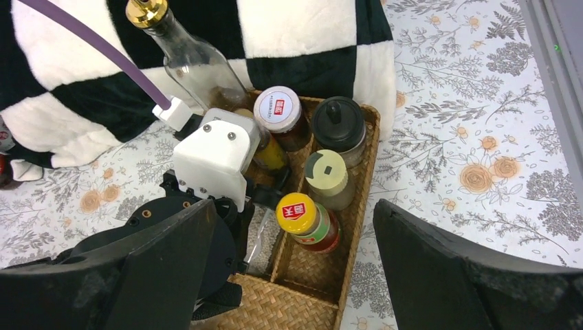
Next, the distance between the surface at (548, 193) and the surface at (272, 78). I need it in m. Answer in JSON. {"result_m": 0.385}
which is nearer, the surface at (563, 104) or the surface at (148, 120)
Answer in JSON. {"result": "surface at (563, 104)"}
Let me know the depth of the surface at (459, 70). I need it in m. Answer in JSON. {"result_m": 0.450}
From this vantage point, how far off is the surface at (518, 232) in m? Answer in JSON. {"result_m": 0.369}
